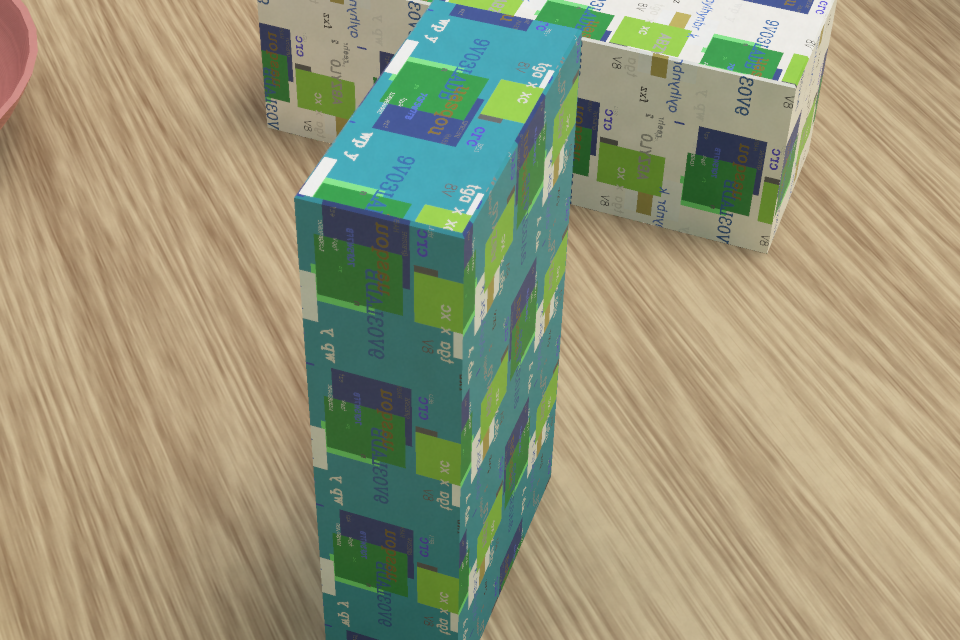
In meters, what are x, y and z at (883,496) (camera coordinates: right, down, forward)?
(0.126, 0.055, 0.526)

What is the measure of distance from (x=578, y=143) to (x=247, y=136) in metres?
0.136

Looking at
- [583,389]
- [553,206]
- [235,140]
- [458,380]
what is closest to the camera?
[458,380]

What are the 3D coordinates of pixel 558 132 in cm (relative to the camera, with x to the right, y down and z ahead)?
(2.0, -4.7, 41.9)

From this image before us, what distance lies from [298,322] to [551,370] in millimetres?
126

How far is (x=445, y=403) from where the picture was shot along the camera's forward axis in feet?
1.288

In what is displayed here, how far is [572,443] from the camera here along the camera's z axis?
1.773 feet

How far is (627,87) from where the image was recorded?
0.586 metres

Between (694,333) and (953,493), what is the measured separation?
104 millimetres

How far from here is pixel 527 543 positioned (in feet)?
1.671

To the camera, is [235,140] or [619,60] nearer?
[619,60]

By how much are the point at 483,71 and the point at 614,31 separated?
7.55 inches

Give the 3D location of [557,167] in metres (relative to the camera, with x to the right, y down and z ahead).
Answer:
(0.020, -0.039, 0.428)

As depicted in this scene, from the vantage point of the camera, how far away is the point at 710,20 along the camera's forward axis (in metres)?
0.590

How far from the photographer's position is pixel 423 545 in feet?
1.412

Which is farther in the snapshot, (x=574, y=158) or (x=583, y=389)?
(x=574, y=158)

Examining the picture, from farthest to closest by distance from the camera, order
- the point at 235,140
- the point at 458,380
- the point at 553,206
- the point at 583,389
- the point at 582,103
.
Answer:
the point at 235,140 > the point at 582,103 > the point at 583,389 > the point at 553,206 > the point at 458,380

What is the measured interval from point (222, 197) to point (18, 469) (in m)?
0.146

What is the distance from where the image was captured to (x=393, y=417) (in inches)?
15.83

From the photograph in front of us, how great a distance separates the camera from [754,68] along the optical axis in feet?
1.865

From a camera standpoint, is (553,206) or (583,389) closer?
(553,206)

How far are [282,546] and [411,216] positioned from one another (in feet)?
0.582

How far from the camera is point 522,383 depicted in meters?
0.452
